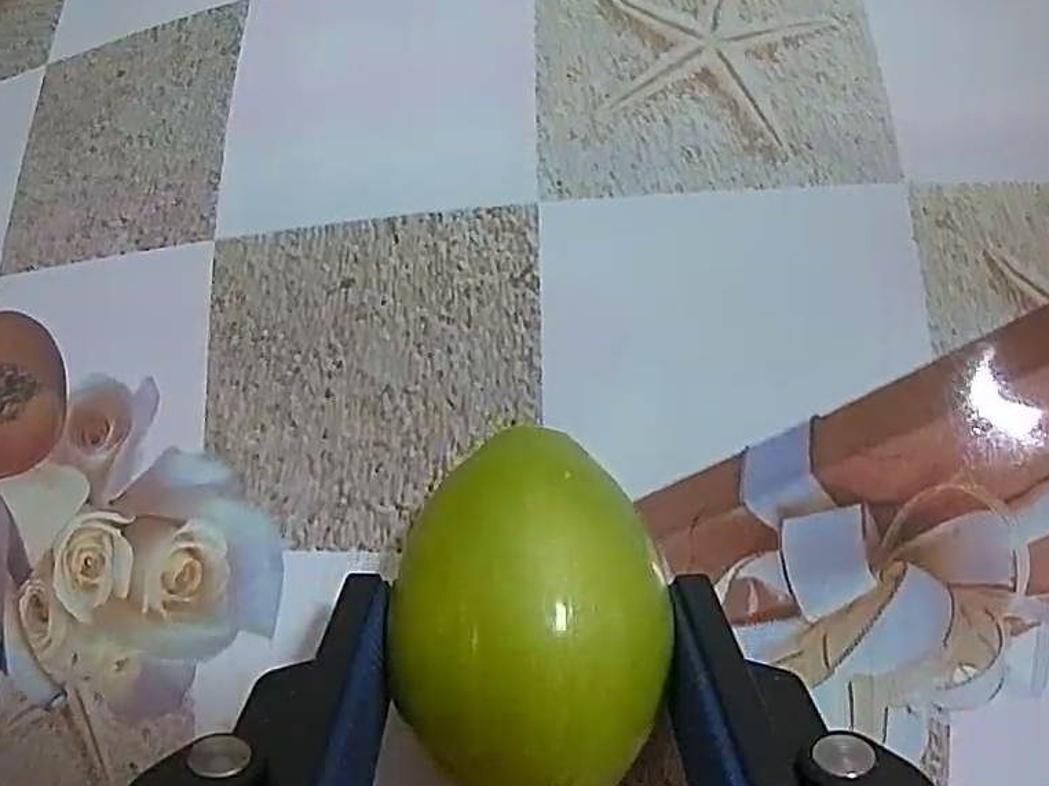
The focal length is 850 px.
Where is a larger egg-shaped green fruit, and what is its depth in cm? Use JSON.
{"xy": [532, 649], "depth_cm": 10.0}
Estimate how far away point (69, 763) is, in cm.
14.7
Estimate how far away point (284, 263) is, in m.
0.16
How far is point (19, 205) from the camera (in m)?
0.18
